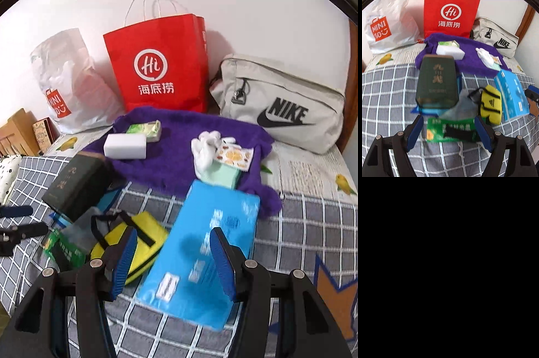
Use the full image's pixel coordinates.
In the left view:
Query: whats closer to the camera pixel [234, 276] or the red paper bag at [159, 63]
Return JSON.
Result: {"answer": "pixel [234, 276]"}
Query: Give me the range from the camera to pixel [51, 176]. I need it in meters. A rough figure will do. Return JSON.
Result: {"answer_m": 0.33}
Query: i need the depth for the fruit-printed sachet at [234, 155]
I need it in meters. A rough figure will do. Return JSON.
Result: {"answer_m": 0.29}
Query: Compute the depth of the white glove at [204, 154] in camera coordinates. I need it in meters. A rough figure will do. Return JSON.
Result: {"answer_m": 0.27}
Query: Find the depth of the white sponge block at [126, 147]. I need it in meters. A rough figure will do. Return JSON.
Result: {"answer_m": 0.30}
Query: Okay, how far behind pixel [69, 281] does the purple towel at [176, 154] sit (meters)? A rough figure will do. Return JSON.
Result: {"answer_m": 0.27}
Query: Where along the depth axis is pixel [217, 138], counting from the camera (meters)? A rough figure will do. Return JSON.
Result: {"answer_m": 0.32}
